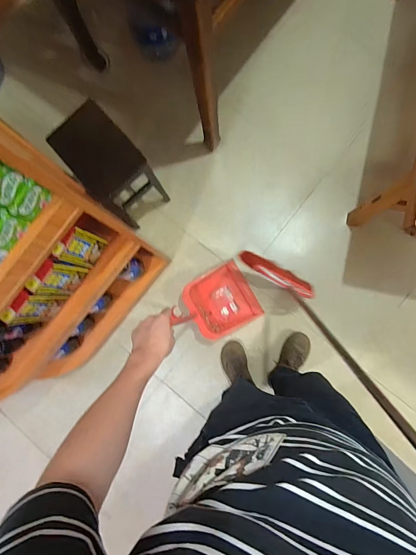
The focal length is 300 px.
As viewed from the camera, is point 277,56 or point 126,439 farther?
point 277,56

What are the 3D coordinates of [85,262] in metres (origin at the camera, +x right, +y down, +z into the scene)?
(-0.363, -0.046, 0.895)

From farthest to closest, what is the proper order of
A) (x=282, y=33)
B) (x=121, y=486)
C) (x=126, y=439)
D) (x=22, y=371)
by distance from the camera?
(x=282, y=33), (x=121, y=486), (x=22, y=371), (x=126, y=439)

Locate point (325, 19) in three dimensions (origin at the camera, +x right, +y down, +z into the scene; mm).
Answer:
(567, -1246, 1457)

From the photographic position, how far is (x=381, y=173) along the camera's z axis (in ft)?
4.284

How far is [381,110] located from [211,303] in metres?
1.179

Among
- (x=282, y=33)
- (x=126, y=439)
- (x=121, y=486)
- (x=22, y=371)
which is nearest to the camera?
(x=126, y=439)

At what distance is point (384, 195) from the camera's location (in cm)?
115.2

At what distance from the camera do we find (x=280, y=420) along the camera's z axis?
1.500 ft

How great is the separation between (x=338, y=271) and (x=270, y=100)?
924mm

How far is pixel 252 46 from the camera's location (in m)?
1.486

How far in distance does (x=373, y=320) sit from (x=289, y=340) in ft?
1.295

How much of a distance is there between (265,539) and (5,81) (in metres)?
2.202

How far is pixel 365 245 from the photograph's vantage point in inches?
51.04

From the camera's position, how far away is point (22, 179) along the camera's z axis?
0.457 m

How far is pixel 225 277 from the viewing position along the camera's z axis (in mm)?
1381

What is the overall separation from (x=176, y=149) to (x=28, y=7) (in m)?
1.239

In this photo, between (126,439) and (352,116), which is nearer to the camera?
(126,439)

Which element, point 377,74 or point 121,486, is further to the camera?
point 377,74

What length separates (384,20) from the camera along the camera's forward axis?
1465 mm

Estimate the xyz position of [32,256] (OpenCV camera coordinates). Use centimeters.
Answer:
(-32.4, -3.9, 55.7)

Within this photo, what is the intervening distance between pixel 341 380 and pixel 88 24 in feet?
6.278

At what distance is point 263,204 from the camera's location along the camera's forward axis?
1.435 meters
